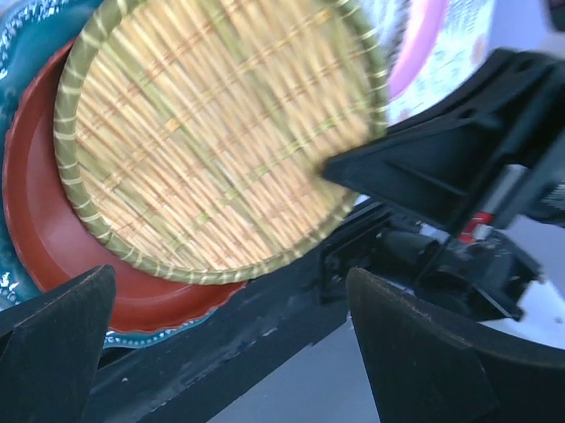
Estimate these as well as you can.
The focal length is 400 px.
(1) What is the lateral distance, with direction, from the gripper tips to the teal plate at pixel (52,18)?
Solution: 7.5 cm to the left.
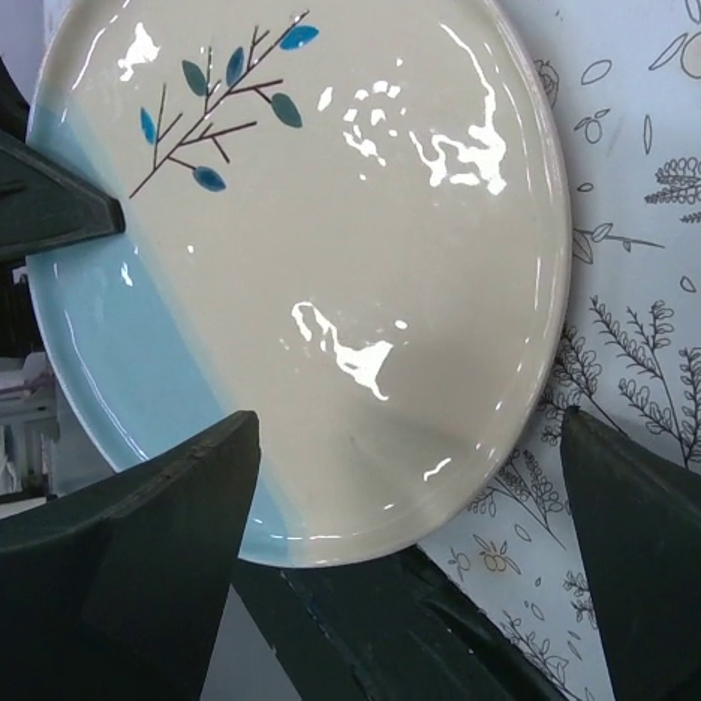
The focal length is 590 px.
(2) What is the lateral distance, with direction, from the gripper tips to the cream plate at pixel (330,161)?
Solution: 2.4 cm to the left.
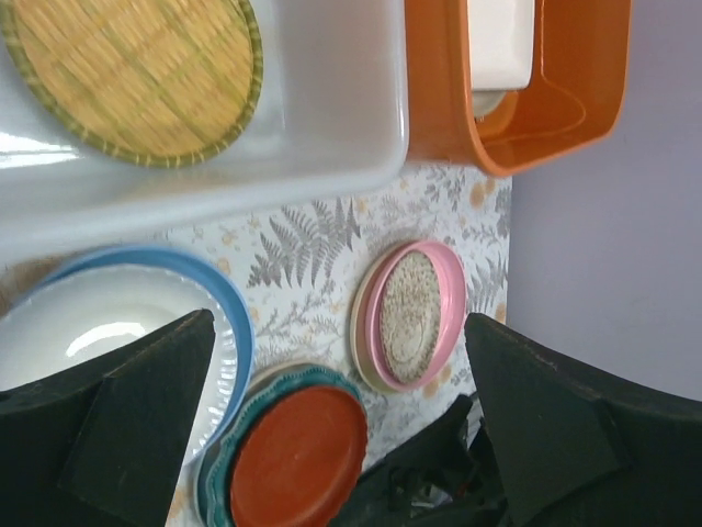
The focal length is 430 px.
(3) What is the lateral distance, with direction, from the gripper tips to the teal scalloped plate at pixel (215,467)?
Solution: 11.4 cm to the left.
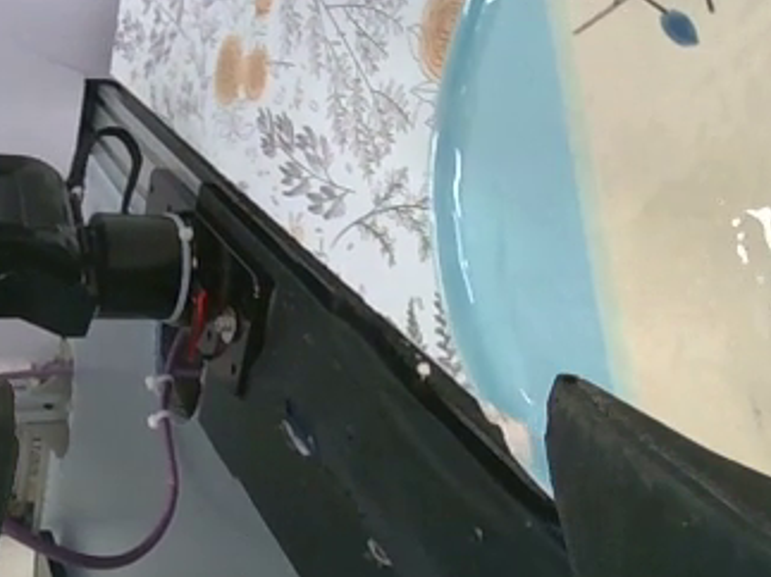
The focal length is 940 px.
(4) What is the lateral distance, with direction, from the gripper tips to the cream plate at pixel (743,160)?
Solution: 10.6 cm to the right.
